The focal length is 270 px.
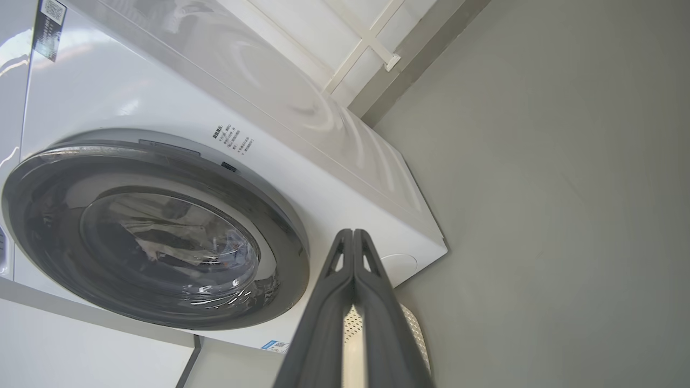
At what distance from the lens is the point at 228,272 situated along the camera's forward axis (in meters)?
0.549

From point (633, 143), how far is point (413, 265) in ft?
1.315

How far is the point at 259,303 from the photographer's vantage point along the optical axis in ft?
1.698

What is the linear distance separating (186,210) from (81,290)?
0.279 metres

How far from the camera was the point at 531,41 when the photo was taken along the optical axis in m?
0.649

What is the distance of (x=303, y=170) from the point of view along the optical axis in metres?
0.381

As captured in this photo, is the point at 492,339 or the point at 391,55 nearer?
the point at 492,339

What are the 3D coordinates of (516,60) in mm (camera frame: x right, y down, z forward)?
(441, -338, 661)

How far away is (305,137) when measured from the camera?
41.2 cm

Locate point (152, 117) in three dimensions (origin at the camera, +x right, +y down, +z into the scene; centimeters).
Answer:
(-23.9, -9.3, 32.0)

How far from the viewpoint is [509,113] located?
0.595m

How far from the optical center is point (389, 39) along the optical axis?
1052 mm

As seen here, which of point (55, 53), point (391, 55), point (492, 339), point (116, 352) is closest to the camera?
point (55, 53)

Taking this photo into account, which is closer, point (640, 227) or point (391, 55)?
point (640, 227)

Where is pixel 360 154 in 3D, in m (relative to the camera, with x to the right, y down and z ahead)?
(0.033, -0.075, 0.533)

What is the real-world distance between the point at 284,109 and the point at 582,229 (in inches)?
19.19

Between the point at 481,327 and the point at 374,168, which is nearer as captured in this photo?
the point at 481,327

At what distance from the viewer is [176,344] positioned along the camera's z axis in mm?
1512

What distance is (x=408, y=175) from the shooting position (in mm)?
687

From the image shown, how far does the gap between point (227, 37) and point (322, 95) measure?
0.240 m

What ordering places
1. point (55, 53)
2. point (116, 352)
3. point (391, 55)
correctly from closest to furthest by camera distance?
point (55, 53)
point (391, 55)
point (116, 352)

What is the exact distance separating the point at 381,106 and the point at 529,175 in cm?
67.9

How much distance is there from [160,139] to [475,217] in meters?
0.551
